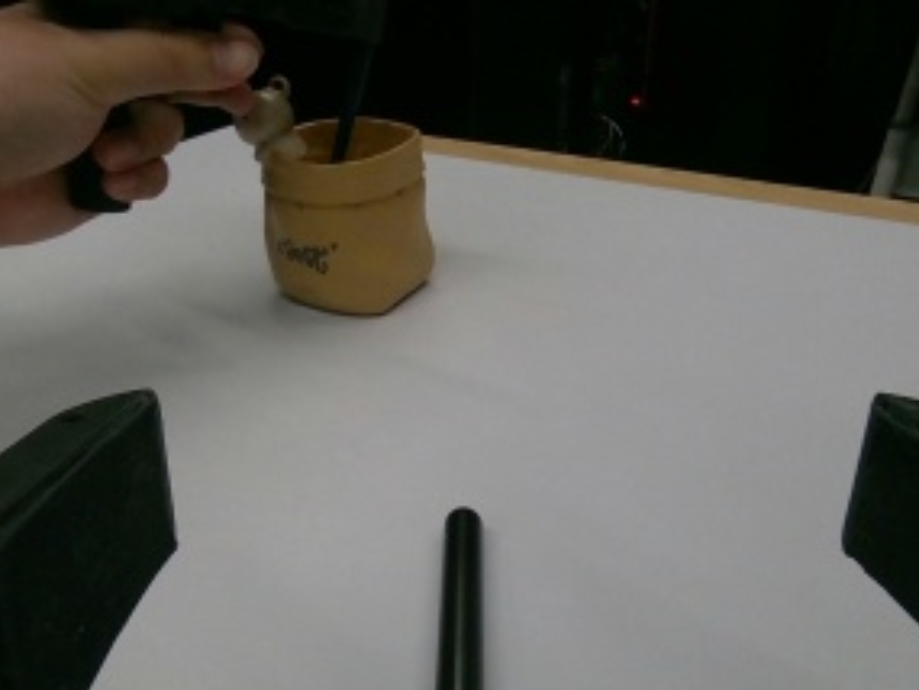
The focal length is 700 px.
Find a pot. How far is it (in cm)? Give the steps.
Location: (346, 220)
Edges: (264, 221), (422, 214)
Size in the image = √((422 - 264)² + (221 - 214)²) = 158 px
Actual size ≈ 7.6 cm
Depth = focal length · actual size / size in the image = 700 · 7.6 / 158 = 33.7 cm
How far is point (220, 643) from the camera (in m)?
0.195
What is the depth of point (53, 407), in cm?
30.1
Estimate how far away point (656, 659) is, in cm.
18.0
